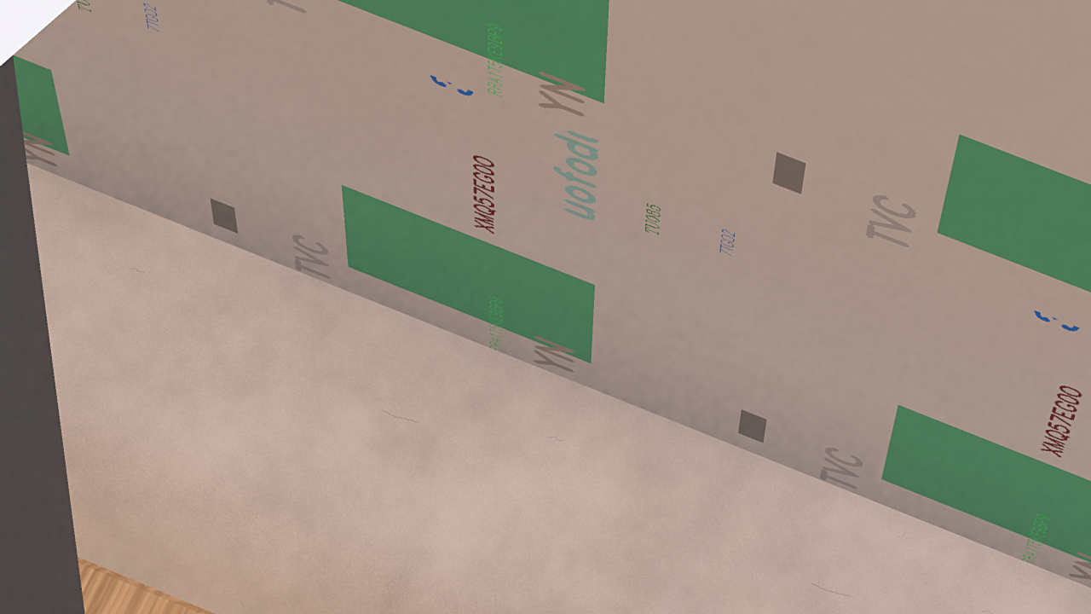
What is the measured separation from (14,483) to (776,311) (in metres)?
1.09

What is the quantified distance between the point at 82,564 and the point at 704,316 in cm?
65.6

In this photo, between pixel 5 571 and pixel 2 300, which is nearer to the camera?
pixel 2 300

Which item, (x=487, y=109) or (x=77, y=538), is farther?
(x=77, y=538)

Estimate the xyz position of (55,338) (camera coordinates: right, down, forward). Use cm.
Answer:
(-20.6, 1.3, 175.9)

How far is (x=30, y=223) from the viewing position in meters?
0.49

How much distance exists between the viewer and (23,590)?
55.4 centimetres

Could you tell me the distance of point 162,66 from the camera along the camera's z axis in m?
1.64

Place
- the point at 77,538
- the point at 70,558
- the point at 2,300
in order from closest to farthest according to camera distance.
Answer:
the point at 2,300 → the point at 70,558 → the point at 77,538

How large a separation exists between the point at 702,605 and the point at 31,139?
0.34 metres

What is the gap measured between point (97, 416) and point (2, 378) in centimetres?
125.4

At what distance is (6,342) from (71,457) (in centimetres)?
125.2

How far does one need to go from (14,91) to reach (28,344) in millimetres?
54

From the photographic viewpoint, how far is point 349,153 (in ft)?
5.39

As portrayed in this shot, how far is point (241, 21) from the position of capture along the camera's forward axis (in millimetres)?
1577

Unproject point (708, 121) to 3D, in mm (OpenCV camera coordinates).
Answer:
(58, -66, 1488)

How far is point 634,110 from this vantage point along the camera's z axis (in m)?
1.50

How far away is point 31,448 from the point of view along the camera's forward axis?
53.0 centimetres

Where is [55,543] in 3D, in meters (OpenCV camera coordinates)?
(-0.067, 0.032, 0.568)

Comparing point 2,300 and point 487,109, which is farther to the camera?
point 487,109

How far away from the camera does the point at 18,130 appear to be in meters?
0.47

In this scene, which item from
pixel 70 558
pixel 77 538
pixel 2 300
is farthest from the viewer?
pixel 77 538

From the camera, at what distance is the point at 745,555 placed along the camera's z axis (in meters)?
1.72
